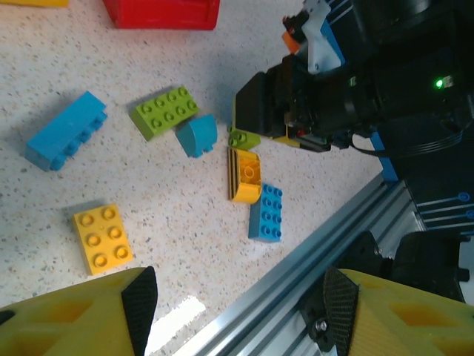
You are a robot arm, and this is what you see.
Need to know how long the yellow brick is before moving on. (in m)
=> about 0.047 metres
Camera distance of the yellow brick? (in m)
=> about 0.219 metres
